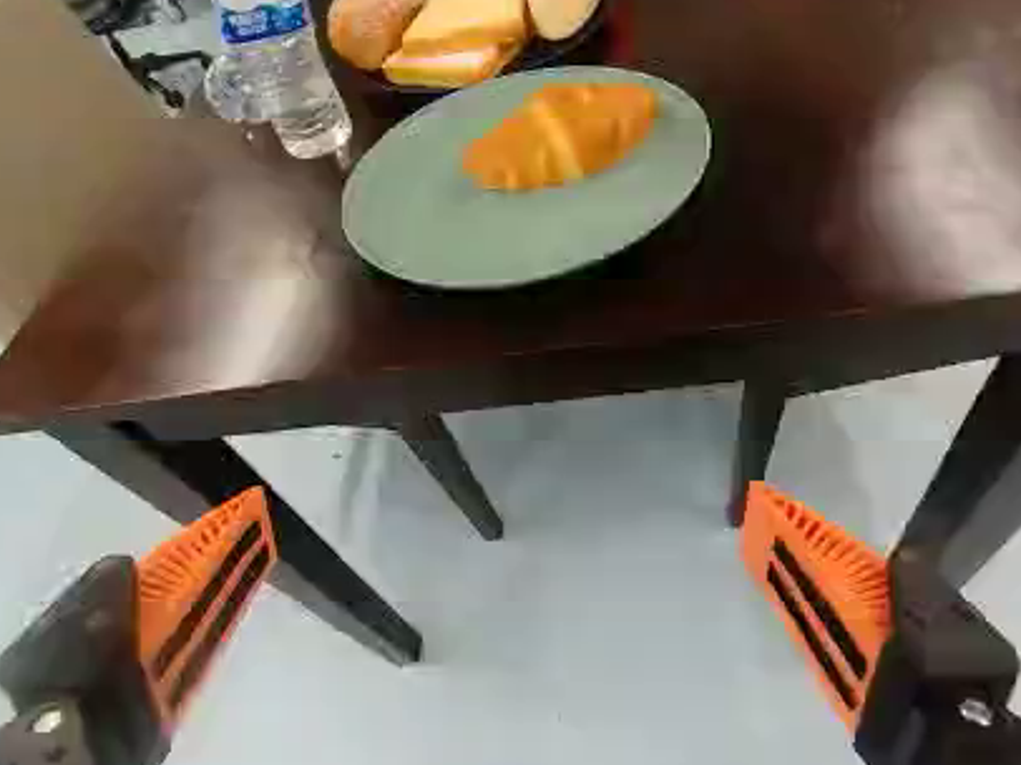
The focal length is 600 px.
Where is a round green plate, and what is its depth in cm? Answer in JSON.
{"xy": [433, 222], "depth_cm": 40.2}
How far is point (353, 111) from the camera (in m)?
0.549
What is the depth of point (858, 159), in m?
0.360
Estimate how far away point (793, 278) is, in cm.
31.4
